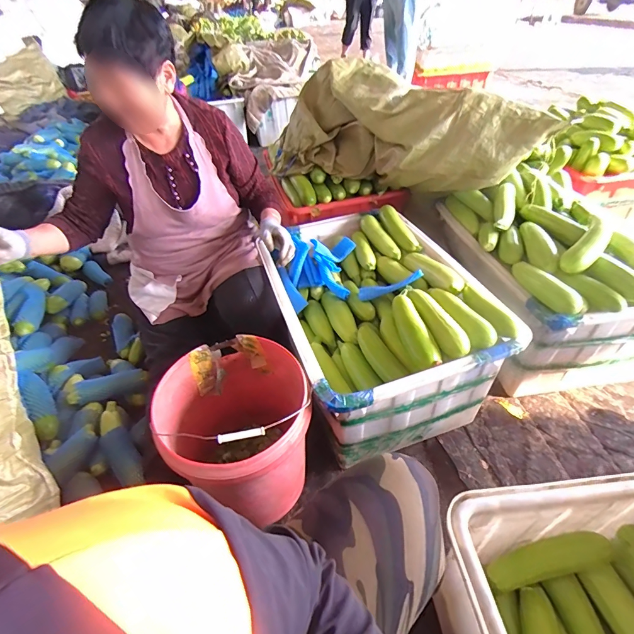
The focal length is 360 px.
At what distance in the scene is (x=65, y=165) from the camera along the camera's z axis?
211.3cm

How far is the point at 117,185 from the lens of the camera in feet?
3.145

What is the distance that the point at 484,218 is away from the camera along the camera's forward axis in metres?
1.138

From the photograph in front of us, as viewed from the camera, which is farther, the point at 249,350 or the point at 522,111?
the point at 522,111

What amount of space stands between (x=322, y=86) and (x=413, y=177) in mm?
505

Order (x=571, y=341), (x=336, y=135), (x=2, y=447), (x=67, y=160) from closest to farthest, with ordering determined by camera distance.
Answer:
(x=2, y=447), (x=571, y=341), (x=336, y=135), (x=67, y=160)

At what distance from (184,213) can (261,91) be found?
6.513 feet

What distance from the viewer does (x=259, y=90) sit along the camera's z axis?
250.1cm

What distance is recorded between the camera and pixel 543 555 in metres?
0.631

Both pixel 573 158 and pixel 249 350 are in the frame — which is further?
pixel 573 158

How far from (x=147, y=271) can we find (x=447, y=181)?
0.956 m

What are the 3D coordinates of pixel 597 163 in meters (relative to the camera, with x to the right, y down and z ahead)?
(1.065, -0.585, 1.391)

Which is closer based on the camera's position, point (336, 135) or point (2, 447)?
point (2, 447)

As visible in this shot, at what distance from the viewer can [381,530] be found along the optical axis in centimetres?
46.7

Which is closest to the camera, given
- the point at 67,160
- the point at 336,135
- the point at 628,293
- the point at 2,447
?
the point at 2,447

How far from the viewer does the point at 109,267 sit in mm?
1721

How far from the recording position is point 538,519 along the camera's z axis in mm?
584

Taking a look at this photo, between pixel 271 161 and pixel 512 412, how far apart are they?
51.99 inches

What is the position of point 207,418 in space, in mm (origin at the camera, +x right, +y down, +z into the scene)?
(-266, 247, 885)

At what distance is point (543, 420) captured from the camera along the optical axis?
1.026m

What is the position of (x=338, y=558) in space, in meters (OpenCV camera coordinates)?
(0.026, 0.298, 0.454)

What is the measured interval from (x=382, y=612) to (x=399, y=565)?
0.052 meters

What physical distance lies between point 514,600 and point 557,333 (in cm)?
57.1
